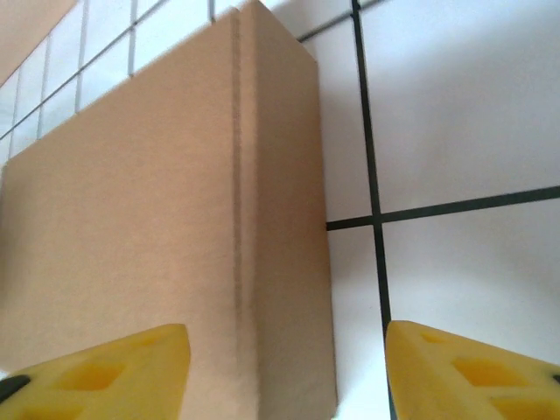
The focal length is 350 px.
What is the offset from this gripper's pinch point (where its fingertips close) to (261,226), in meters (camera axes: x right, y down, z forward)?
(-0.008, -0.030, 0.023)

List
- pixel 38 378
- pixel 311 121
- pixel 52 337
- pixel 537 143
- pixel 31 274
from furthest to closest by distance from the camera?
1. pixel 31 274
2. pixel 52 337
3. pixel 311 121
4. pixel 537 143
5. pixel 38 378

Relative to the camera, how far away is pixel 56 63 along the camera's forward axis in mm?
404

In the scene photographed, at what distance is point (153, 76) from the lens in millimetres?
161

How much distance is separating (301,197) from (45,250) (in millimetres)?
177

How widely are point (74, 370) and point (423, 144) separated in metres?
0.131

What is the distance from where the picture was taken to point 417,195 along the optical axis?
133 mm

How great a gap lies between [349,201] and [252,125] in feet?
0.182

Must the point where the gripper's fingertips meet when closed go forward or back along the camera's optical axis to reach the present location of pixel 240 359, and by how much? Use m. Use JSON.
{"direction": "forward", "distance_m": 0.019}

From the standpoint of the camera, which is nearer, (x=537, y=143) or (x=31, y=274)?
(x=537, y=143)

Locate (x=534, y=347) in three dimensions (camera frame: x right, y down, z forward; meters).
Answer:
(0.078, 0.041, 0.105)

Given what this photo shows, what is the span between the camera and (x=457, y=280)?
0.121 m

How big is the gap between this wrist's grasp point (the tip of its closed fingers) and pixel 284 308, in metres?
0.030

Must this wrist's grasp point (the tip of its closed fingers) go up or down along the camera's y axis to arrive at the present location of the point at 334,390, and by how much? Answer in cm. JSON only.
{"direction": "down", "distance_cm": 3.8}

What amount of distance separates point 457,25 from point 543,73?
3.8 centimetres

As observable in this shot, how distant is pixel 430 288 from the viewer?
0.125m

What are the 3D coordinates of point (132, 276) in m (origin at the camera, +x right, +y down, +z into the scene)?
(-0.066, 0.028, 0.154)

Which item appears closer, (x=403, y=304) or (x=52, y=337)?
(x=403, y=304)

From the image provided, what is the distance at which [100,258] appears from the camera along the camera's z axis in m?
0.174

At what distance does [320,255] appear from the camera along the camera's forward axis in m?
0.147

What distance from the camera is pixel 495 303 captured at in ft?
0.370

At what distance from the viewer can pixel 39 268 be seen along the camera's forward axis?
219mm

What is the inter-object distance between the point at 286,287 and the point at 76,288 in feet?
0.423

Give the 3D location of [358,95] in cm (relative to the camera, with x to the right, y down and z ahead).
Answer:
(3.5, -5.3, 15.5)

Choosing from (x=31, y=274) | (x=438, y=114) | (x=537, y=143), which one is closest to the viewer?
(x=537, y=143)

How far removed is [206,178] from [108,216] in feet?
0.241

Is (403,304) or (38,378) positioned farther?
(403,304)
